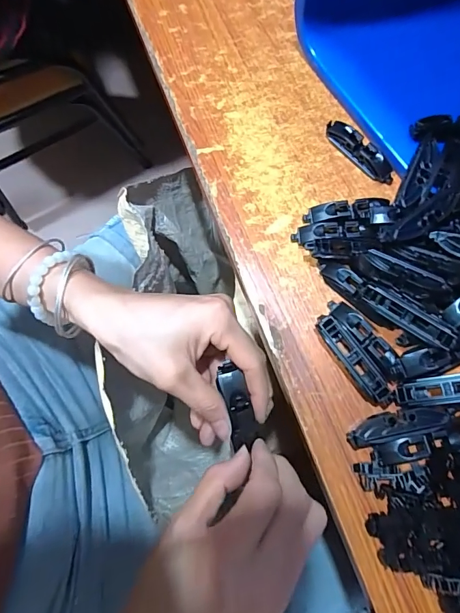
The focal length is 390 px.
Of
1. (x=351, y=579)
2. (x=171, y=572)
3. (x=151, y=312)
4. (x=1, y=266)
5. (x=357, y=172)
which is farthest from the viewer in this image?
(x=351, y=579)

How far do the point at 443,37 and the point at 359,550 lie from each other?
499 millimetres

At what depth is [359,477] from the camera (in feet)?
0.998

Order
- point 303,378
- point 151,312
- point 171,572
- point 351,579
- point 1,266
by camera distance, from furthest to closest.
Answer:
point 351,579
point 303,378
point 1,266
point 151,312
point 171,572

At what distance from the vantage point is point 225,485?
0.766 ft

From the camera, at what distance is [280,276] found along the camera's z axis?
1.120ft

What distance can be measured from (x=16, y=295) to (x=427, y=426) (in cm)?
31.4

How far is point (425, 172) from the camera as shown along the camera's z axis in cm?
32.3

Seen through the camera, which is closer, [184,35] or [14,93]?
[184,35]

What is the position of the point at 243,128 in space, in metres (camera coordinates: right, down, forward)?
(0.014, -0.179, 0.373)

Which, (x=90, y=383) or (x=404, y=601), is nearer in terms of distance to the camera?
(x=404, y=601)

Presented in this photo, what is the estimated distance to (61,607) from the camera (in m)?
0.386

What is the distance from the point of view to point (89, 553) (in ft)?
1.270

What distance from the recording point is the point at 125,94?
3.529 ft

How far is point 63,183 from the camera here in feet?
3.341

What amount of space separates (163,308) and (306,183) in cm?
20.2

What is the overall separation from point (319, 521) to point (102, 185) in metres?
0.988

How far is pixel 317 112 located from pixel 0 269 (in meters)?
0.317

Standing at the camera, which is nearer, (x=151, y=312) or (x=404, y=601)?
(x=151, y=312)

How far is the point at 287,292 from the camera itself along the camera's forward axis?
337 millimetres

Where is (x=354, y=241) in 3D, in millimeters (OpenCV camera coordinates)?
(108, -57, 324)

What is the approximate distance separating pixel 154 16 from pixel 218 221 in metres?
0.255

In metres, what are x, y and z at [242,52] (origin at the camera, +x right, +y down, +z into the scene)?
(0.014, -0.274, 0.393)
